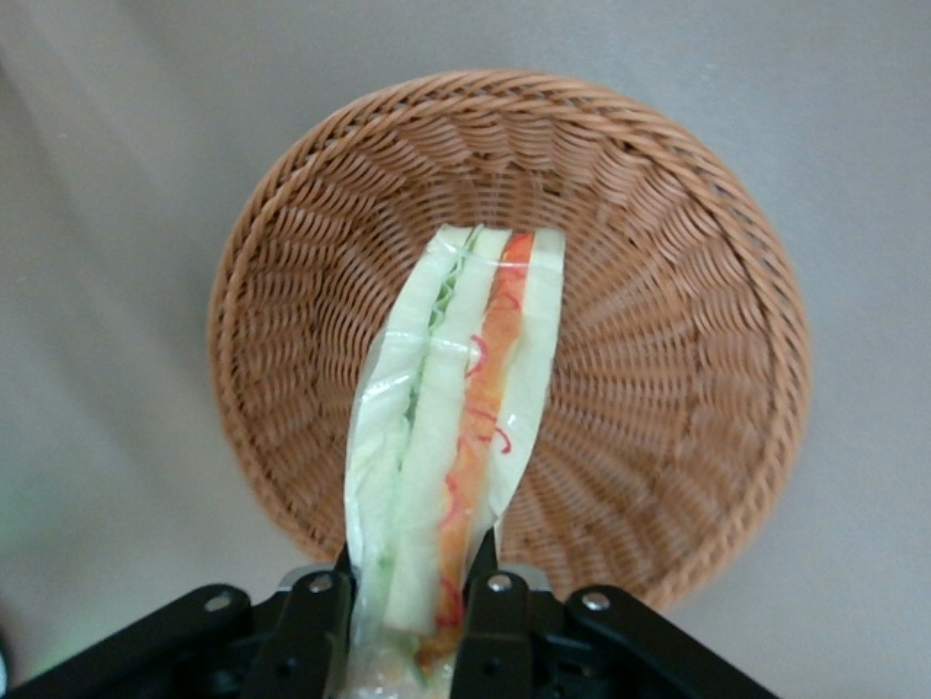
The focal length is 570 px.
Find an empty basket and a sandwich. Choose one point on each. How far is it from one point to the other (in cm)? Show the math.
Empty basket: at (669, 351), depth ≈ 29.1 cm
Sandwich: at (454, 439), depth ≈ 14.5 cm
Offset in the image plane ≈ 11.0 cm
Depth offset = 29.1 - 14.5 = 14.6 cm
Total distance = √(offset in the image plane² + depth offset²) = √(11.0² + 14.6²) = 18.3 cm
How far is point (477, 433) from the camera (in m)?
0.15
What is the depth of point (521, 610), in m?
0.11
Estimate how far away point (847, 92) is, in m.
0.26
